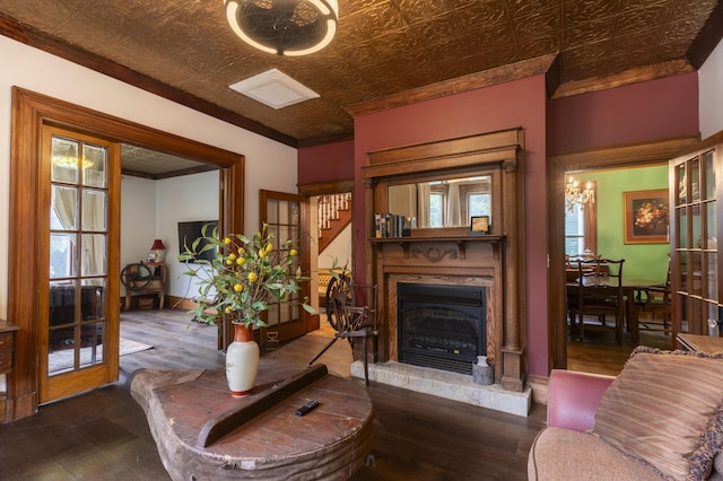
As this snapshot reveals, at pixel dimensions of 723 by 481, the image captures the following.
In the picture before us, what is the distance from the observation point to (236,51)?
9.20 feet

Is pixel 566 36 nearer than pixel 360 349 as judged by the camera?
Yes

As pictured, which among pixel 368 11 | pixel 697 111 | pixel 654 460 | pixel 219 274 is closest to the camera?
pixel 654 460

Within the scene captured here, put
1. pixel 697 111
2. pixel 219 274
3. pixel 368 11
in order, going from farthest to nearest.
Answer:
pixel 697 111
pixel 368 11
pixel 219 274

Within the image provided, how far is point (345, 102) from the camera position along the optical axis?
372 cm

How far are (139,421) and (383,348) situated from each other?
2043mm

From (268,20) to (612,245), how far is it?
691 centimetres

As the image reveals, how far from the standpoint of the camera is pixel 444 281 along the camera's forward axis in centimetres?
316

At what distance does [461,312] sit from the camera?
10.2ft

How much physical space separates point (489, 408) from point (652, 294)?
4.46m

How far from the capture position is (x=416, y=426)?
95.1 inches

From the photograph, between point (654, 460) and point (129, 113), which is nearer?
point (654, 460)

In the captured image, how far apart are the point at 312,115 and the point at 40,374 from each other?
346 centimetres

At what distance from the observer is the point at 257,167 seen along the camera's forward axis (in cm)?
443

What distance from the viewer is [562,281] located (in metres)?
3.29

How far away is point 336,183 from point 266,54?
2035 mm

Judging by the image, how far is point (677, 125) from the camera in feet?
9.53

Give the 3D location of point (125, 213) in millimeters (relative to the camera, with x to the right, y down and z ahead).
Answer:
(-4621, -521, 6785)

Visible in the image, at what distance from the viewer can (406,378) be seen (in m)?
3.08

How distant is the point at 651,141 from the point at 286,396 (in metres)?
3.50

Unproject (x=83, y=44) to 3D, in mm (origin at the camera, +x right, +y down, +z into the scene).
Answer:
(-2188, -1540, 2717)

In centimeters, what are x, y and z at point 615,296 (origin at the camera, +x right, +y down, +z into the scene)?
(320, 71, 437)

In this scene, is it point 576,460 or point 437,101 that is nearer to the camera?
point 576,460
